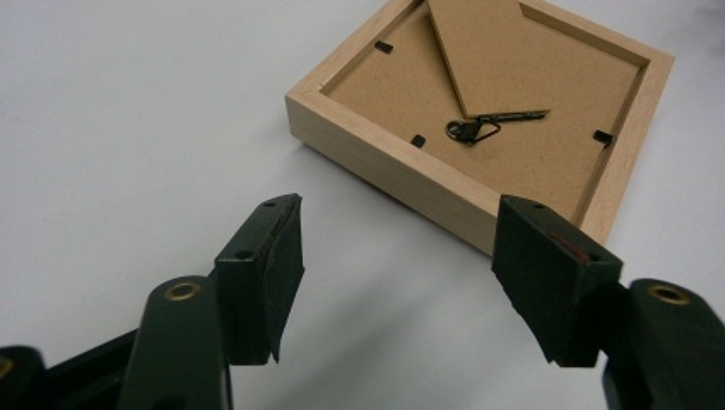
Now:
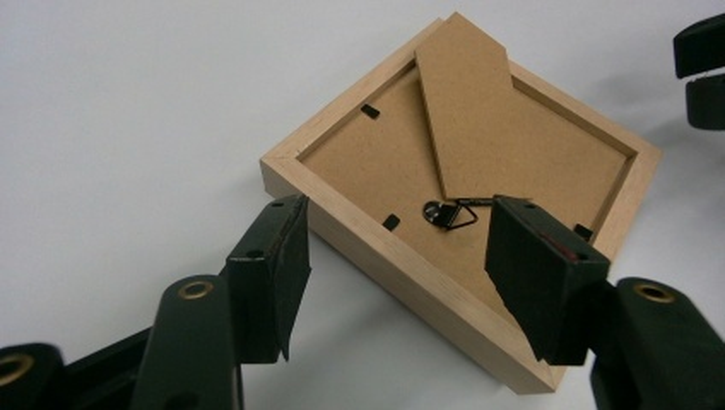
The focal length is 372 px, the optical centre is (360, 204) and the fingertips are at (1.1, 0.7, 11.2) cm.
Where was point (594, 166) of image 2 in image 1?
[607, 78]
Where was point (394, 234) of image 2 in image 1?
[422, 151]
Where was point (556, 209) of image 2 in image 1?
[574, 119]
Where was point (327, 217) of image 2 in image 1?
[355, 141]
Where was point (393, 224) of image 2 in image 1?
[420, 142]
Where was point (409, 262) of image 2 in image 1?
[440, 173]
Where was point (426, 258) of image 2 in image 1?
[456, 169]
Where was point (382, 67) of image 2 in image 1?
[390, 4]
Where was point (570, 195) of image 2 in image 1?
[586, 106]
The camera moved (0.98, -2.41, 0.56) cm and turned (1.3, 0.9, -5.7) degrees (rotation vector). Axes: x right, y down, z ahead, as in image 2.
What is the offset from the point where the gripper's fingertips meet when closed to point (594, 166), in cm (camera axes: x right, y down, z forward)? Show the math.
Match in image 1: (607, 78)
Lens distortion: small
Corrected for the turn = (607, 78) rotated by (-1.3, -0.9, 5.7) degrees = (608, 113)
Shift in y = 113 − 166 = -53 px
Pixels from centre = 113 − 204 = -91 px
Depth = (focal length × move down − pixels from centre × move ahead) / shift = (372 × (-2.41) − (-91) × 0.56) / (-53) = (-896.52 − (-50.96)) / (-53) = -845.56 / (-53) = 16.0 cm
Right of the camera = (x − centre x) × depth / focal length = (594 − 360) × 16.0 / 372 = 10.1 cm
Down from the camera = (y − centre y) × depth / focal length = (166 − 204) × 16.0 / 372 = -1.6 cm
From the fingertips = (right, down, depth) − fingertips = (10.1, -1.6, 16.0) − (1.1, 0.7, 11.2) = (9.0, -2.3, 4.8) cm
Between the fingers? no
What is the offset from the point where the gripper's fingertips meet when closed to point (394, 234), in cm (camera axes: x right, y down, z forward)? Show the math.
Match in image 1: (422, 151)
Lens distortion: small
Corrected for the turn = (422, 151) rotated by (-1.3, -0.9, 5.7) degrees = (420, 166)
Shift in y = 166 − 234 = -68 px
Pixels from centre = 166 − 204 = -38 px
Depth = (focal length × move down − pixels from centre × move ahead) / shift = (372 × (-2.41) − (-38) × 0.56) / (-68) = (-896.52 − (-21.28)) / (-68) = -875.24 / (-68) = 12.9 cm
Right of the camera = (x − centre x) × depth / focal length = (394 − 360) × 12.9 / 372 = 1.2 cm
Down from the camera = (y − centre y) × depth / focal length = (234 − 204) × 12.9 / 372 = 1.0 cm
From the fingertips = (right, down, depth) − fingertips = (1.2, 1.0, 12.9) − (1.1, 0.7, 11.2) = (0.1, 0.3, 1.7) cm
Between the fingers? maybe
